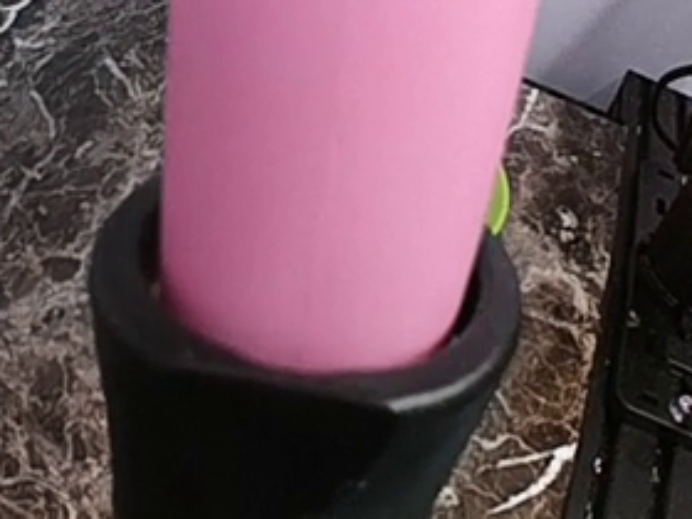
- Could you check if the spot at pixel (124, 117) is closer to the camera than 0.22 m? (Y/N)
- N
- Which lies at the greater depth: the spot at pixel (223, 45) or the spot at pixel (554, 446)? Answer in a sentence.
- That would be the spot at pixel (554, 446).
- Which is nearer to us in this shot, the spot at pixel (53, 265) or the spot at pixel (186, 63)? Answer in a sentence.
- The spot at pixel (186, 63) is closest.
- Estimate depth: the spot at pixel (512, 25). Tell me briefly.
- Around 0.065 m.
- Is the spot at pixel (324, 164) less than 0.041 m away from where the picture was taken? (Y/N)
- N
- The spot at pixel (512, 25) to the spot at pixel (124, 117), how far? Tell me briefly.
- Roughly 0.398 m in a straight line.
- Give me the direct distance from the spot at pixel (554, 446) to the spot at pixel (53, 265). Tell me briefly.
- Approximately 0.235 m.
